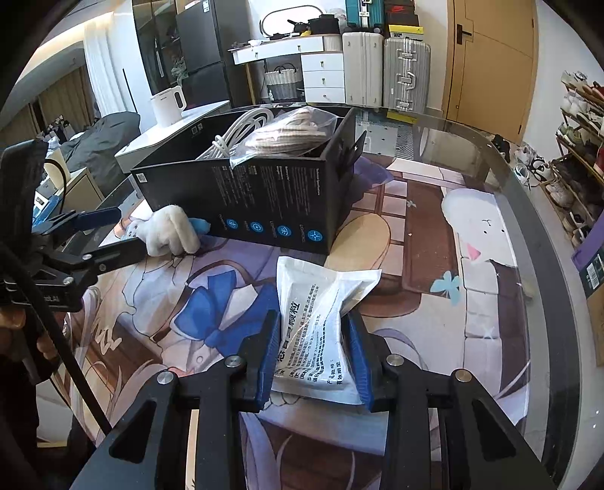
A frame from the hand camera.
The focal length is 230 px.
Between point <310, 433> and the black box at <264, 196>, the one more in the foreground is point <310, 433>.
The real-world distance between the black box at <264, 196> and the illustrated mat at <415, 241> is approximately 12 cm.
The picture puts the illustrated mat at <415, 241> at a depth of 17 cm.
